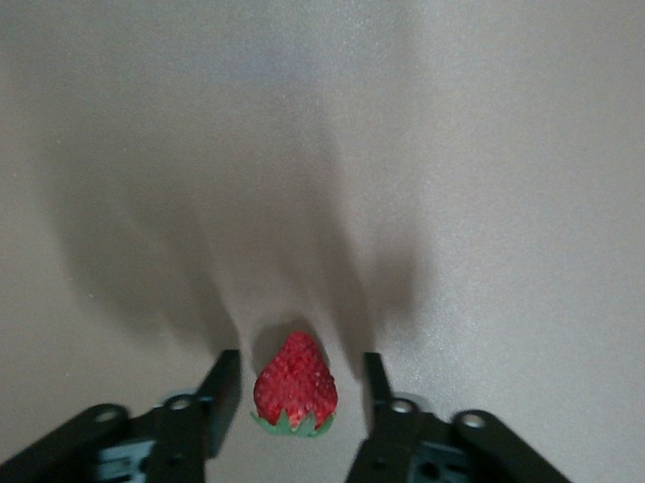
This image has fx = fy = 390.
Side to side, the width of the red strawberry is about 2.9 centimetres.
